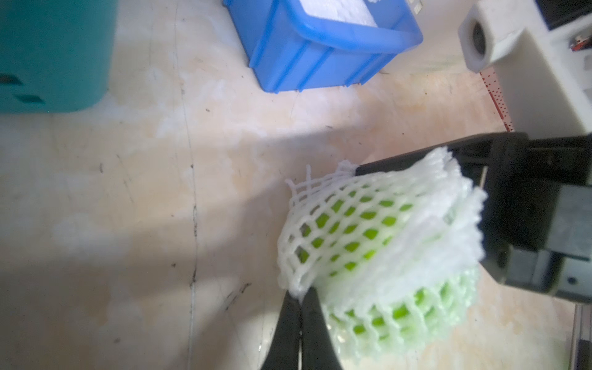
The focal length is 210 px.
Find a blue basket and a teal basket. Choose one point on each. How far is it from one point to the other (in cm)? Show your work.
Blue basket: at (305, 51), depth ≈ 11.5 cm
Teal basket: at (56, 35), depth ≈ 5.1 cm
Gap in the image plane ≈ 7.2 cm
Depth gap = 11.5 − 5.1 = 6.4 cm
Total distance = √(gap in the image plane² + depth gap²) = √(7.2² + 6.4²) = 9.6 cm
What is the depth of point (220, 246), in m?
0.107
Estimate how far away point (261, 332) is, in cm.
10.6
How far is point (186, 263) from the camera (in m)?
0.098
